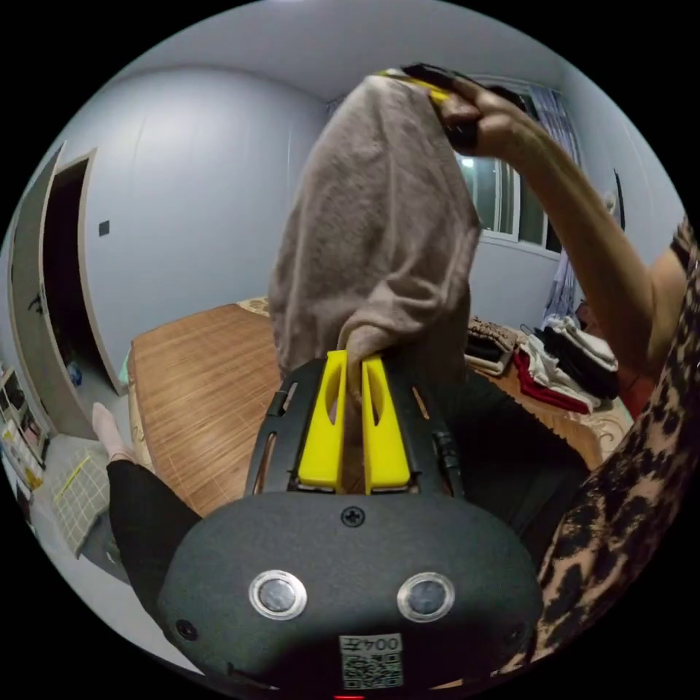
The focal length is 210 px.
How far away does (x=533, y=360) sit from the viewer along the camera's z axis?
2.750ft

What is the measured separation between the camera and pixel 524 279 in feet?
6.464

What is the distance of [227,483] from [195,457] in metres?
0.136

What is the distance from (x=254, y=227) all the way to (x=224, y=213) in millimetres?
480

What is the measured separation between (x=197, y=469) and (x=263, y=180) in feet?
10.774

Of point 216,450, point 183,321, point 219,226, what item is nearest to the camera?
point 216,450

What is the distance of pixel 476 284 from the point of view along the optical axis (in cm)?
239.9

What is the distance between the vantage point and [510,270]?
205.5 cm

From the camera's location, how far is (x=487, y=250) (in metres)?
2.146

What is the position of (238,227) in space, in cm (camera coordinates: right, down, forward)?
(-148.5, -164.0, 207.7)

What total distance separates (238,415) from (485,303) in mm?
2983

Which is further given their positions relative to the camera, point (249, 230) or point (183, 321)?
point (249, 230)

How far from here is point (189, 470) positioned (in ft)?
1.316

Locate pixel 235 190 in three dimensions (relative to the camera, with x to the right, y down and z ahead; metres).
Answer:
(-1.496, -2.078, 1.812)

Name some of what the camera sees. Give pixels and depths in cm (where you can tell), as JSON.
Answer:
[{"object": "beige sweater", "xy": [379, 219]}, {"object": "wooden mat", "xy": [197, 379], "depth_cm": 72.6}]

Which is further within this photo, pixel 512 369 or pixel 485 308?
pixel 485 308

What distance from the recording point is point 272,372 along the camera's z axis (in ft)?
2.723

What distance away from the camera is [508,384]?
86.7cm
